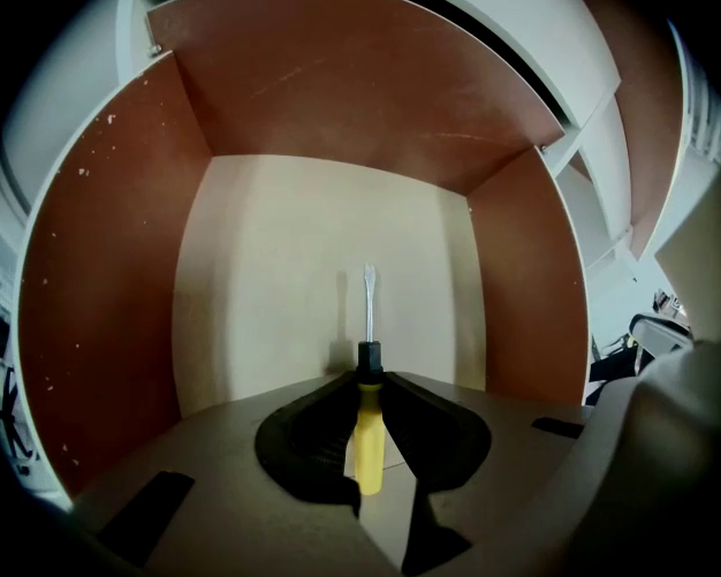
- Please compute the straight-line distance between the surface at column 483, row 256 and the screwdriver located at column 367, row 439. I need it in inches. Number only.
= 7.5
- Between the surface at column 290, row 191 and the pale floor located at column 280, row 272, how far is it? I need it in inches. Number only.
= 2.7
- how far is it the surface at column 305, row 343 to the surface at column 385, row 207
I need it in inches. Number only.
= 4.9
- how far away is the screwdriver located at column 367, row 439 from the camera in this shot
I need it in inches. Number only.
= 3.9
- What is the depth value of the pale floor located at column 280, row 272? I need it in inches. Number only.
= 4.6
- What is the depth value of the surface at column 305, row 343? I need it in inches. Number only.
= 4.3
